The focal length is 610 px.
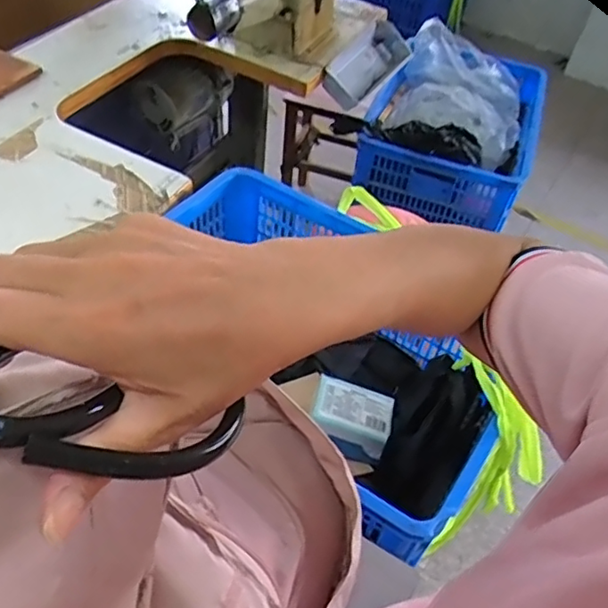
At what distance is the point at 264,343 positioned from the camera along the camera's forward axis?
0.818 ft

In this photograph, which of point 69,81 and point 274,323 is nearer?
point 274,323

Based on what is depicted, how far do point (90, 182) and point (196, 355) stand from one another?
859mm

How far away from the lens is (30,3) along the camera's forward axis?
1.817 m

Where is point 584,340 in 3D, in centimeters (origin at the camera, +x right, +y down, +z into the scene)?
(14.2, 1.9, 31.0)

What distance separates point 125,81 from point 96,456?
1.242 metres

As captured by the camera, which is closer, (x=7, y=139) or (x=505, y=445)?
(x=505, y=445)

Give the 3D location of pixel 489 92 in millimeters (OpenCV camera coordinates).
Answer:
(496, -564, 1638)

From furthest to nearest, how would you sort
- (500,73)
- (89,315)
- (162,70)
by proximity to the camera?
(500,73)
(162,70)
(89,315)

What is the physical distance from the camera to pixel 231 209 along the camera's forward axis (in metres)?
1.120

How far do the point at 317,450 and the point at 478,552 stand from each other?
0.945m

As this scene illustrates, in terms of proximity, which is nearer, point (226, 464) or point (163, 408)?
point (163, 408)

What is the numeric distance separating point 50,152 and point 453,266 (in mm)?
887

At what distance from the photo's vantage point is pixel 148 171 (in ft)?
3.389

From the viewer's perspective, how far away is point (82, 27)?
4.286 ft

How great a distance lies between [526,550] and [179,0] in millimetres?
1477

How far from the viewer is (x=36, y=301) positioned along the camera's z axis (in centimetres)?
22.3

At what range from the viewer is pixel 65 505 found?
0.212m

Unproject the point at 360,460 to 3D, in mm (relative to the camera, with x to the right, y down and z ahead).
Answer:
(84, 232, 912)

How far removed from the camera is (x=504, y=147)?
1.644 m

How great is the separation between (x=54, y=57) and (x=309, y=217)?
63.2cm

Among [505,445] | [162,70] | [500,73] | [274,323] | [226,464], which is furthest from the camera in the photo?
[500,73]

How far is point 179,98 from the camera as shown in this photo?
1452 mm
